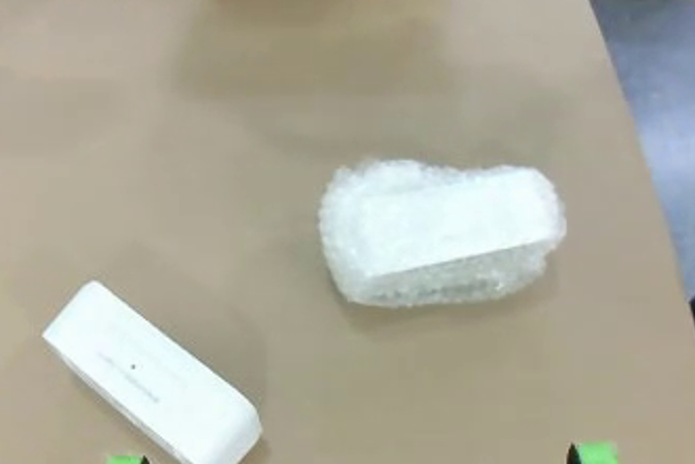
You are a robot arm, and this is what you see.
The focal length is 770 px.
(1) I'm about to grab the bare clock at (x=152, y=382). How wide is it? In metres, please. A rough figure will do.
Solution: 0.05 metres.
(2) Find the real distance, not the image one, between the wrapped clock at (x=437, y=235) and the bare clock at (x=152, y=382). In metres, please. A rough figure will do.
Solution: 0.19 metres.
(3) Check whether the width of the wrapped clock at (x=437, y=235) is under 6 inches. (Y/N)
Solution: Y.
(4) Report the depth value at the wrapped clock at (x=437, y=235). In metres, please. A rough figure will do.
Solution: 0.46 metres.
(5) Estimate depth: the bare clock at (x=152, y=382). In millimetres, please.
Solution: 417 millimetres.
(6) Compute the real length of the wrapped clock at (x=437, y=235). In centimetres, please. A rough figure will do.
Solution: 16 centimetres.
